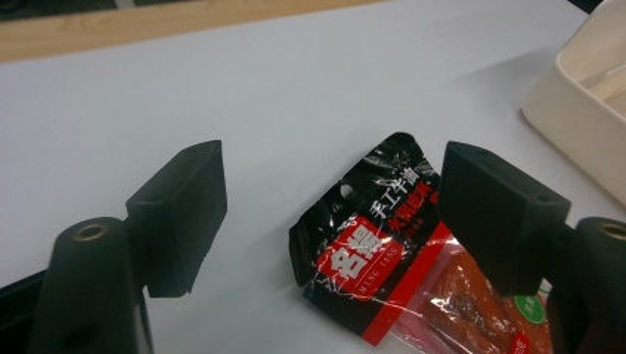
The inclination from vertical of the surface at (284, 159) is 90°.
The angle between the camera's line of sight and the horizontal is 54°.
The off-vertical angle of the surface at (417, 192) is 84°.
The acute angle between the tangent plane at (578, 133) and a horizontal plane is 79°.
